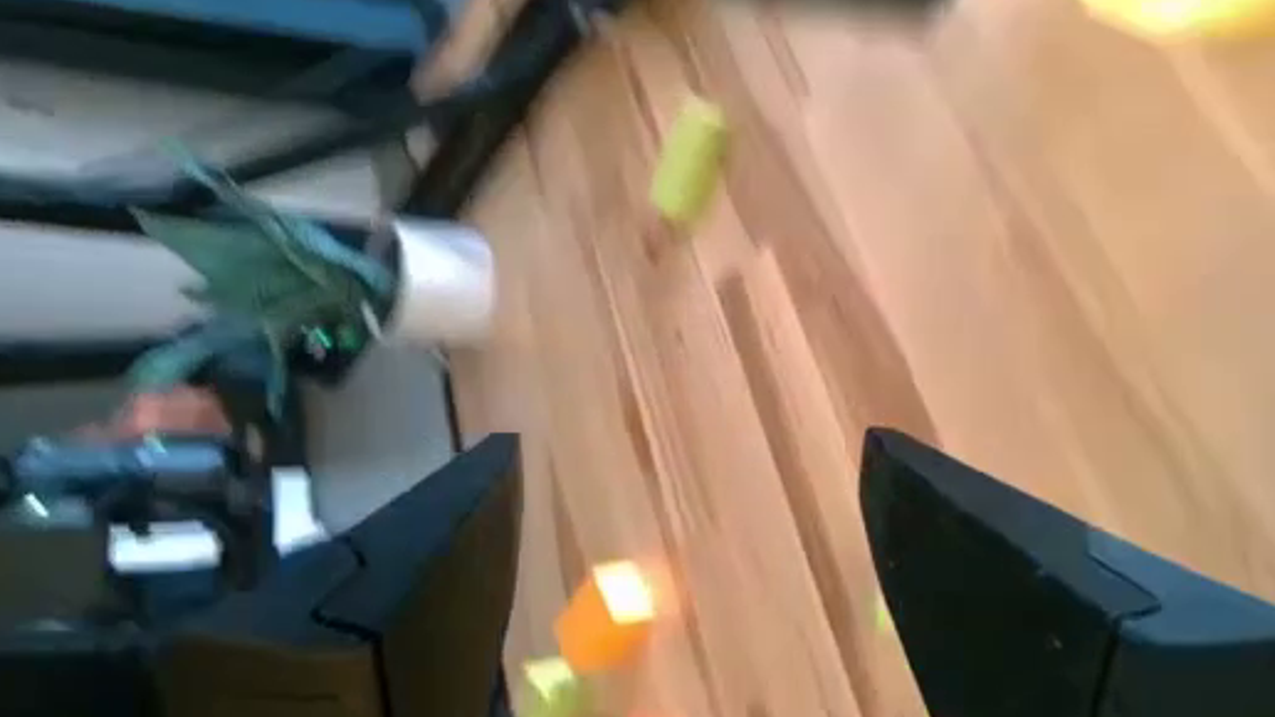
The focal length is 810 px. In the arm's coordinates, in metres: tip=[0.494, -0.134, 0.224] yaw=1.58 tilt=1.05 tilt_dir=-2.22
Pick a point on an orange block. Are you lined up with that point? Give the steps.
Orange block: at (604, 621)
Where the gripper would land if lowered vertically: (1269, 479)
Offset right in the image: about -0.308 m
Offset up in the image: about -0.074 m
Image right, in the arm's axes = (cos(yaw), sin(yaw)) = (cos(1.58), sin(1.58)) = (-0.009, 1.000)
Image up, in the arm's axes = (-sin(yaw), cos(yaw)) = (-1.000, -0.009)
Move = offset right * image right + offset up * image up = -0.308 * (-0.009, 1.000) + (-0.074) * (-1.000, -0.009) = (0.077, -0.307) m
Target = tip + move = (0.494, -0.134) + (0.077, -0.307) = (0.571, -0.441) m
Distance to move = sqrt(0.077^2 + (-0.307)^2) = 0.317 m
Lined up (within 0.02 m)? 0.317 >= 0.02, so no
